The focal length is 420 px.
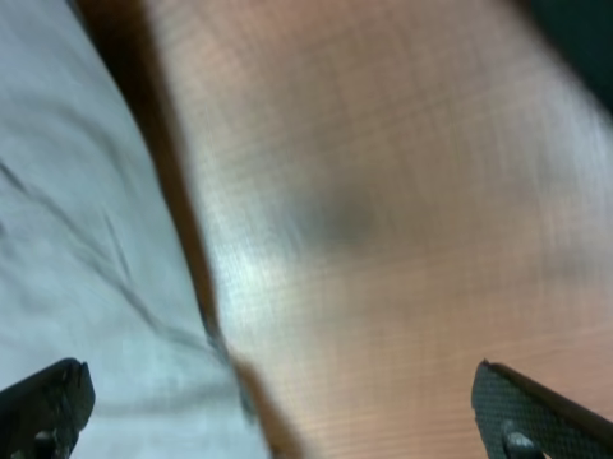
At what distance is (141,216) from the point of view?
4.62 inches

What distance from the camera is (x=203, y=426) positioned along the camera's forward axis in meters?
0.183

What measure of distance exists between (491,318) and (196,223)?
97 mm

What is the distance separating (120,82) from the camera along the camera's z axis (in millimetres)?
95

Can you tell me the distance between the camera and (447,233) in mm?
117

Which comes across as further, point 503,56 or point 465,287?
point 465,287

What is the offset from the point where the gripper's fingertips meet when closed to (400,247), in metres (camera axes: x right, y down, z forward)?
(0.032, -0.029, 0.026)

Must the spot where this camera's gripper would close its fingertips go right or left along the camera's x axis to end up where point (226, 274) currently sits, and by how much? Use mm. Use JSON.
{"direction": "left", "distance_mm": 19}

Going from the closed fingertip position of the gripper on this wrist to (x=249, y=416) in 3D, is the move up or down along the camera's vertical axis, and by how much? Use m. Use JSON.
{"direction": "down", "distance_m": 0.046}

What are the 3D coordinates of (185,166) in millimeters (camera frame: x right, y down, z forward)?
(-32, -17, 107)

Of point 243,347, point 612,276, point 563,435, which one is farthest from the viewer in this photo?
point 243,347

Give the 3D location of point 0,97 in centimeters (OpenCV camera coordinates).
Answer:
(-7.6, -3.3, 9.8)

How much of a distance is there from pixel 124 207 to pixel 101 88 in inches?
1.33

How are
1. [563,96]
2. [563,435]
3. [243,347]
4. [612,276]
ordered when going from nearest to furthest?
[563,435], [563,96], [612,276], [243,347]

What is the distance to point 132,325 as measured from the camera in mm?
146

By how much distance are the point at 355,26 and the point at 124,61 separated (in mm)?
52

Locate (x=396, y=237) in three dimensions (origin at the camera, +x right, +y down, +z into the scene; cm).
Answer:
(2.5, 0.2, 11.8)

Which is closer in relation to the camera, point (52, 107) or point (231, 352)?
point (52, 107)

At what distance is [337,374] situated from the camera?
6.16 inches

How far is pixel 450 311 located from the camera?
134mm

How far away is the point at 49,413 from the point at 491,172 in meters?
0.112

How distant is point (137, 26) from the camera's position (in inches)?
3.45

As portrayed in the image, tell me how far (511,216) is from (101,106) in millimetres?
109

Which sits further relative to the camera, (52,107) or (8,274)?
(8,274)

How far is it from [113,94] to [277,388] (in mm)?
122

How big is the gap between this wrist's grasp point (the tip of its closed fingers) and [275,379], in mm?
70

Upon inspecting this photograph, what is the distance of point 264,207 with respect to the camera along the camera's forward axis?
114 millimetres
